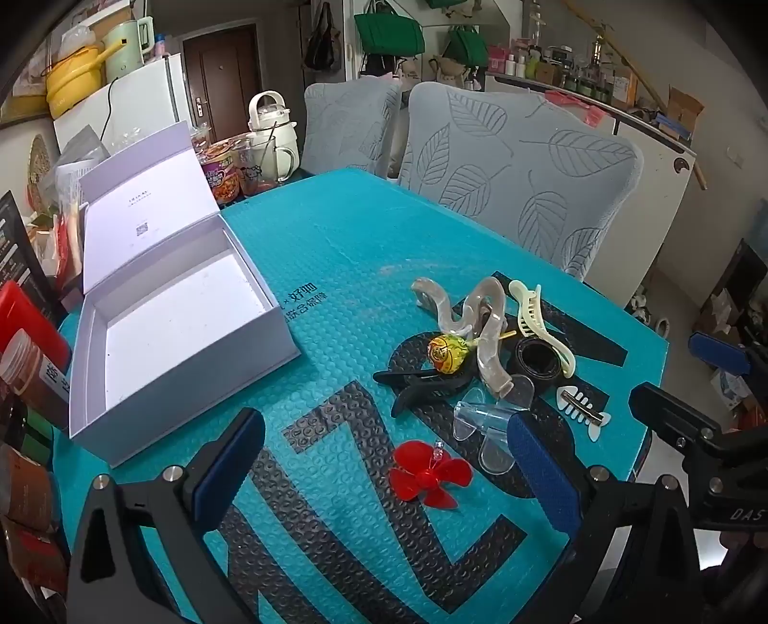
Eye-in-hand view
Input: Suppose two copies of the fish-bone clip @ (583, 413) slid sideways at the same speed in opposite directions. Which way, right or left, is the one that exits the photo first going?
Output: right
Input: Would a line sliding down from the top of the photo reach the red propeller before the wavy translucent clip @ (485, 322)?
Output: no
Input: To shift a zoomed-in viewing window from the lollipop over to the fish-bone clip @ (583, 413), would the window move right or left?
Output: right
